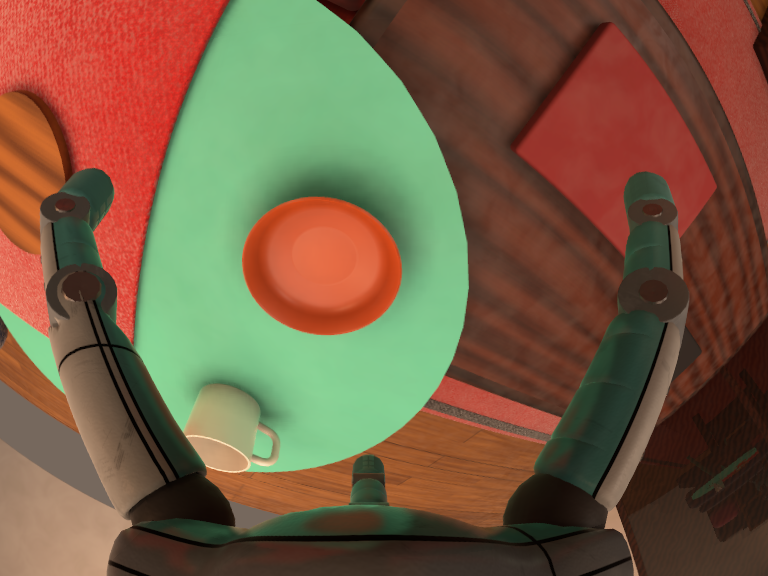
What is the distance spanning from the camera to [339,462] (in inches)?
56.10

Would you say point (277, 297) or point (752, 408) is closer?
point (277, 297)

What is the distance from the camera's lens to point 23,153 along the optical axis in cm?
18.6

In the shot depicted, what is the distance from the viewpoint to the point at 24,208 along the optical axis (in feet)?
0.716

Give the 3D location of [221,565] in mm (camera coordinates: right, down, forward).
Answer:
(-16, 27, 23)

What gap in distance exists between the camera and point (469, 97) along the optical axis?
0.276m

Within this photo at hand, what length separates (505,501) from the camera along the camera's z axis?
6.292 feet

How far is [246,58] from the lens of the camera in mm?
200

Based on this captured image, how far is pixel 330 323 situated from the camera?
30.9 cm

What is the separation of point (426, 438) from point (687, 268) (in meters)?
1.172

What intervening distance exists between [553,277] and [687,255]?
256mm

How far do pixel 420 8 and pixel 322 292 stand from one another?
27.5 centimetres

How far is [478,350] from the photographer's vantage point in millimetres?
460

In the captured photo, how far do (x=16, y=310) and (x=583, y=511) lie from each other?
0.662 meters

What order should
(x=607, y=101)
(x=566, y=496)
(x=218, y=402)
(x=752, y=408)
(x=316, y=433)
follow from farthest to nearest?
(x=752, y=408) → (x=316, y=433) → (x=218, y=402) → (x=607, y=101) → (x=566, y=496)

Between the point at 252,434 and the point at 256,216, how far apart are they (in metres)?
0.270

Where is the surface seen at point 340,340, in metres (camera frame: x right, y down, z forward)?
(-0.046, 0.055, 0.358)

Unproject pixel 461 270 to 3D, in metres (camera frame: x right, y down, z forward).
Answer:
(0.072, -0.016, 0.313)

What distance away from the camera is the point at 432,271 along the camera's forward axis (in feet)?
1.025

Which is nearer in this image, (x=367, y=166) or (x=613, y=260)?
(x=367, y=166)

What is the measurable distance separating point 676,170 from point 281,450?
26.97 inches

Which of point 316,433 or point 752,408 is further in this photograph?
point 752,408

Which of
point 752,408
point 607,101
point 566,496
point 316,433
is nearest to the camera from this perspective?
point 566,496
